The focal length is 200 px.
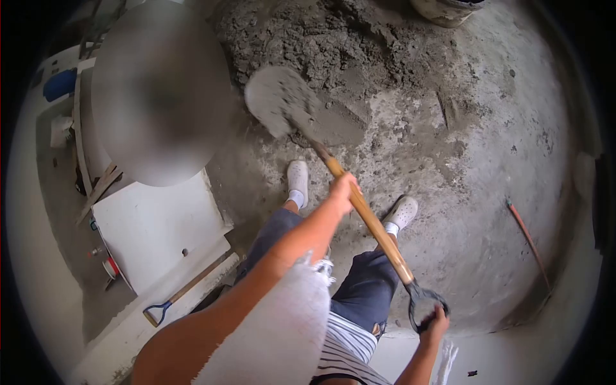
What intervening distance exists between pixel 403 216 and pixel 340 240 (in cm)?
41.4

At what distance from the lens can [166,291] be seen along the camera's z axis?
3.139 feet

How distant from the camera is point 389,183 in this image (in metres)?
0.86

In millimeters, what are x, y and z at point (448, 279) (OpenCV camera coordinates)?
(880, 467, 939)

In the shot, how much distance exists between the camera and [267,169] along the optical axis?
111.3cm

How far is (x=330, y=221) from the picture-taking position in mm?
426

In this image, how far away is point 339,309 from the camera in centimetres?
45.6

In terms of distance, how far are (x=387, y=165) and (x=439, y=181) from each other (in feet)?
0.88

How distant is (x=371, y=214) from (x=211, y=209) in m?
1.31

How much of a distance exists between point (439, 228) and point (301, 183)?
0.75m

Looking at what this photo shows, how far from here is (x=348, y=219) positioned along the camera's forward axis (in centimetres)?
105.4

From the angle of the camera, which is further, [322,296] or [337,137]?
[337,137]

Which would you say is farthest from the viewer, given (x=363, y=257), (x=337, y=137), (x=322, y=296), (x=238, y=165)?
(x=238, y=165)

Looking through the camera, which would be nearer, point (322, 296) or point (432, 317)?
point (322, 296)

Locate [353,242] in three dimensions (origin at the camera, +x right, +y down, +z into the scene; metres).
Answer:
(0.258, 0.215, 1.093)

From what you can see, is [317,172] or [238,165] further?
[238,165]

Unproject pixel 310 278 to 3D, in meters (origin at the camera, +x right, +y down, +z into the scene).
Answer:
(0.002, 0.069, 0.176)

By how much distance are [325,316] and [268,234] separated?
1.569ft

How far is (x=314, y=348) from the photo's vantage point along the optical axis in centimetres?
11.9

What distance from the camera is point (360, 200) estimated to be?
19.86 inches

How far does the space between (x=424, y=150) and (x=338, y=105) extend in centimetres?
43.0

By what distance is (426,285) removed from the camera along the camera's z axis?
1.03 metres

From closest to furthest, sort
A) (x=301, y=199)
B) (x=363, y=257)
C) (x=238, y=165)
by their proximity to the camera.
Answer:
(x=363, y=257), (x=301, y=199), (x=238, y=165)
